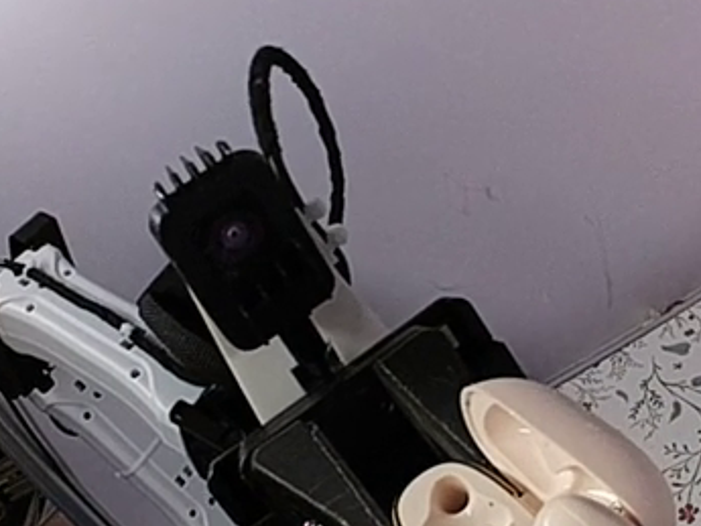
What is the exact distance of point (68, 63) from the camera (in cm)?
60.2

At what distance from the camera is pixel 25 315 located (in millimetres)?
408

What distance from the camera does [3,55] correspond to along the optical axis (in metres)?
0.590

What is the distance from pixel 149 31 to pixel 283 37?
12.6 centimetres

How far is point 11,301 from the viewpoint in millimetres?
415

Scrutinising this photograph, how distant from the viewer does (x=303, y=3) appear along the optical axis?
0.611 m

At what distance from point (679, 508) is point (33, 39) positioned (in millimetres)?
707

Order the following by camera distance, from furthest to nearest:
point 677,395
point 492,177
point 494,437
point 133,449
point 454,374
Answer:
point 492,177, point 677,395, point 133,449, point 454,374, point 494,437

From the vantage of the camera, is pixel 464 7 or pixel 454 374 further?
pixel 464 7

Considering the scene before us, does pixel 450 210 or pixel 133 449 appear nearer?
pixel 133 449

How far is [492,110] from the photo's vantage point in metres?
0.669

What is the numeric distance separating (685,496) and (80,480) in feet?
2.138

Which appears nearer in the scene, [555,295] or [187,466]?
[187,466]

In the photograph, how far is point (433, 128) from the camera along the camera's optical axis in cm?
66.8

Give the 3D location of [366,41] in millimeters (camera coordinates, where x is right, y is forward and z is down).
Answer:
(13, 631, -208)

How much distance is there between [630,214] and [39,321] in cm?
60.7

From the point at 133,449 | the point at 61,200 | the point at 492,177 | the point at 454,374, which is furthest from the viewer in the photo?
the point at 492,177

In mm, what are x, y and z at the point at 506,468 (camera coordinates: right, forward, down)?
(30, 128, 40)

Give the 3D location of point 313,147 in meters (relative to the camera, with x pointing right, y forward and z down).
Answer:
(-0.035, 0.658, -0.110)

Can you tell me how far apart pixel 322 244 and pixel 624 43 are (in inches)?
23.08

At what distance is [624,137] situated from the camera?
0.694m

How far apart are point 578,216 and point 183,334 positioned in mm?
553

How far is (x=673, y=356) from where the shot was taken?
645 millimetres
